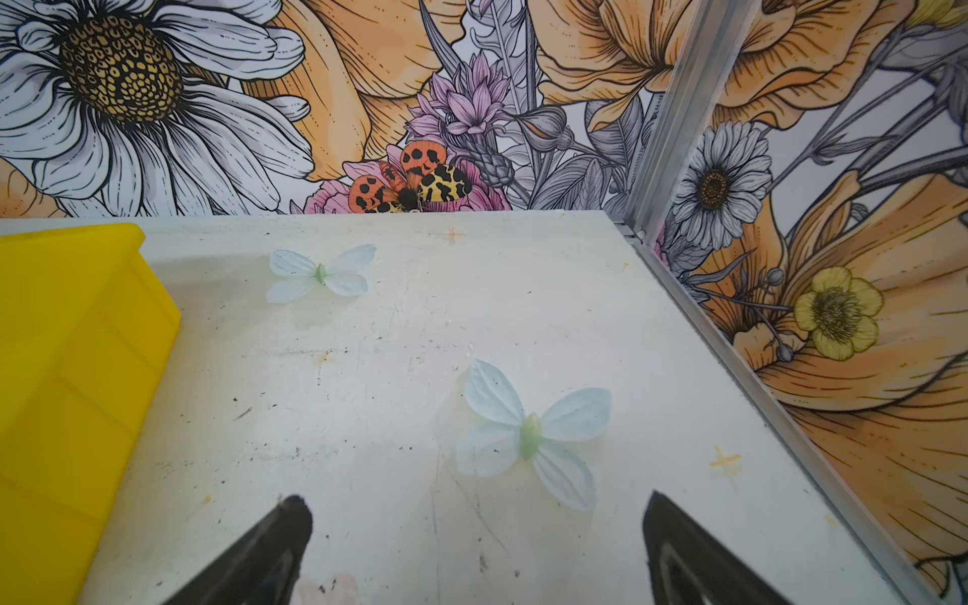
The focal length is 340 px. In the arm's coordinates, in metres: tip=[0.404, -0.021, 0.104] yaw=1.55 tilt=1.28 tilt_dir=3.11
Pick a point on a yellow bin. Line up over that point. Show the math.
Yellow bin: at (88, 311)
Where the gripper would land: (465, 591)
Error right in the picture ≈ -0.203 m
Error up in the picture ≈ 0.101 m
Picture right, in the arm's axes = (cos(yaw), sin(yaw)) = (cos(1.55), sin(1.55)) = (0.021, 1.000)
Picture up, in the arm's axes = (-sin(yaw), cos(yaw)) = (-1.000, 0.021)
Move = error right * picture right + error up * picture up = -0.203 * (0.021, 1.000) + 0.101 * (-1.000, 0.021) = (-0.105, -0.201) m
Target = tip + move = (0.404, -0.021) + (-0.105, -0.201) = (0.299, -0.222) m
Distance to move = sqrt((-0.105)^2 + (-0.201)^2) = 0.227 m
Already lined up (within 0.02 m)? 0.227 >= 0.02, so no
